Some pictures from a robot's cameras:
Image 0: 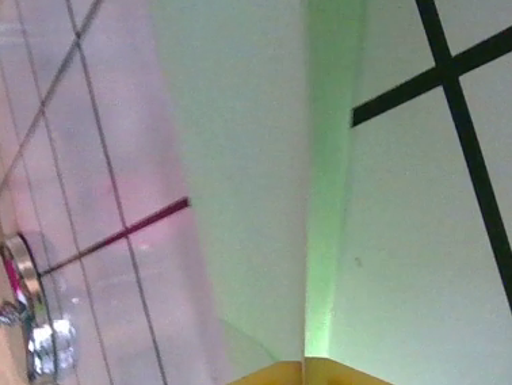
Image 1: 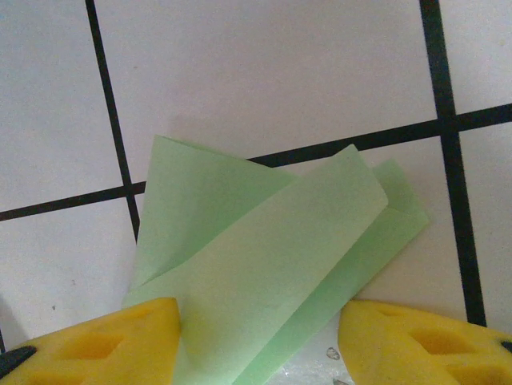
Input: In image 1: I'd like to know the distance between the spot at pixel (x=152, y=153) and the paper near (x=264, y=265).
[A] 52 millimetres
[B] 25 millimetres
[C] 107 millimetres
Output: A
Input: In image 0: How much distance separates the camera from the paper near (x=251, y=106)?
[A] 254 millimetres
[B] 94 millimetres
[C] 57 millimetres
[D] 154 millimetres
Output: D
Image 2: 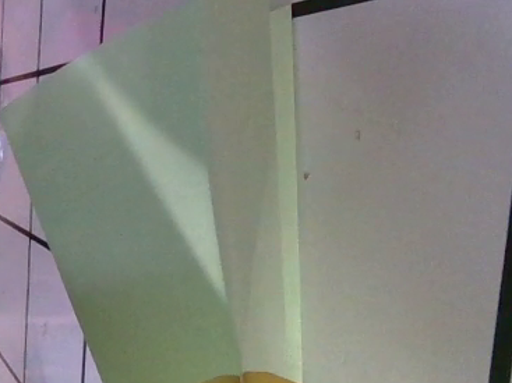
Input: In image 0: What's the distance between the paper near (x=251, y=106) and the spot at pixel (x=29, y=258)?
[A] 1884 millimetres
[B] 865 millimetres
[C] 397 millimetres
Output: C
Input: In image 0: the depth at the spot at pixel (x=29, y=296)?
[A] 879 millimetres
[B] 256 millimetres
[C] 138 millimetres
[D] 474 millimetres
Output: D
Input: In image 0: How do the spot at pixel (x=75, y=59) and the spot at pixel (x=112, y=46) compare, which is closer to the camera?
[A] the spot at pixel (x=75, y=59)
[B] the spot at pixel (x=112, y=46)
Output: B
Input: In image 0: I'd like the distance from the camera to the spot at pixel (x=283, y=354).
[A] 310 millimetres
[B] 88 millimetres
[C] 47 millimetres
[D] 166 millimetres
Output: D
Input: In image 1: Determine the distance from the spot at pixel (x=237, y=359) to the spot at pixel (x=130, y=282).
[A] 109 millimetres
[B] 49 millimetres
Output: B
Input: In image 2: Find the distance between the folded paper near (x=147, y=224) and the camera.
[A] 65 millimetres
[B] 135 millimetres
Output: B
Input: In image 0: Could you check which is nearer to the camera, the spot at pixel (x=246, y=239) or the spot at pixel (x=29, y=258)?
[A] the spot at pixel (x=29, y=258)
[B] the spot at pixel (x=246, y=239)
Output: B
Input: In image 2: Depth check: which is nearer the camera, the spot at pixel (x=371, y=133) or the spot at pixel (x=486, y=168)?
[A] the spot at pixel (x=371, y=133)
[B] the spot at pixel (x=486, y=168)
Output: B
